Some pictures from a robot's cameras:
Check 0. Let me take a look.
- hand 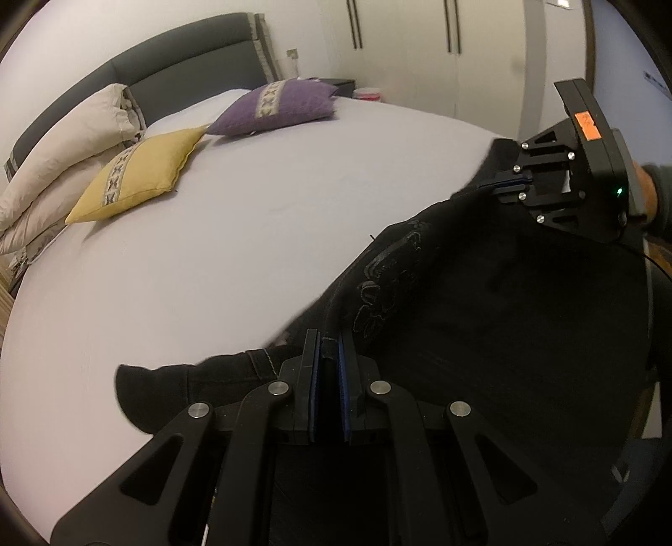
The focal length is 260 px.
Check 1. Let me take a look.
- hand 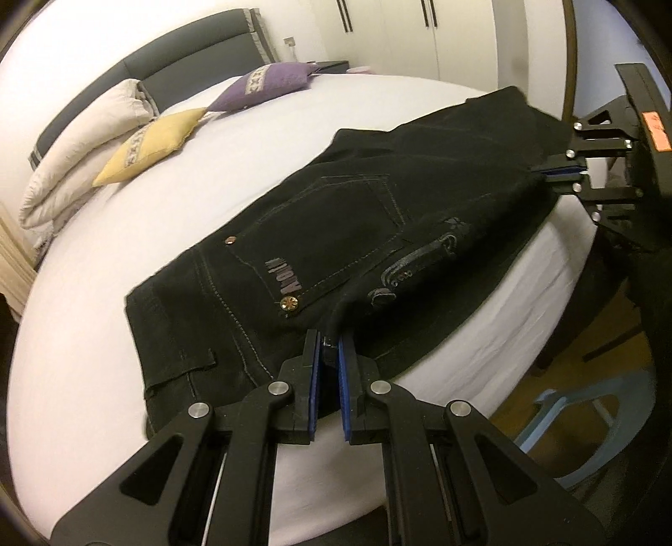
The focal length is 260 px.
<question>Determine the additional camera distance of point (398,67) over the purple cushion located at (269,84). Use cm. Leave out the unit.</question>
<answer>79.8</answer>
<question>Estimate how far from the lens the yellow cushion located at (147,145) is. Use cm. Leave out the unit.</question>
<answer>70.7</answer>
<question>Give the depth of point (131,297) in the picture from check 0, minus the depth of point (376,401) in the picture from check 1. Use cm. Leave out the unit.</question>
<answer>28.3</answer>
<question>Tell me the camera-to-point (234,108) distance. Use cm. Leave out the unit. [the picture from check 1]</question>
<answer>88.4</answer>
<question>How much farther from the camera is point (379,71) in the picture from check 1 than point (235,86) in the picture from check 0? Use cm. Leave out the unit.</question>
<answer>26.3</answer>
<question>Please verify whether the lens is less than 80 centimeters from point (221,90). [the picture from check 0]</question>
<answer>nope</answer>
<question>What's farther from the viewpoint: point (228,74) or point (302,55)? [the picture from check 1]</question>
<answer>point (302,55)</answer>
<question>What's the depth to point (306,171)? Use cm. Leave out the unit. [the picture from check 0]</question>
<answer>49.9</answer>
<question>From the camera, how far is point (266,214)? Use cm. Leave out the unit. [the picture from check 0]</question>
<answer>42.4</answer>
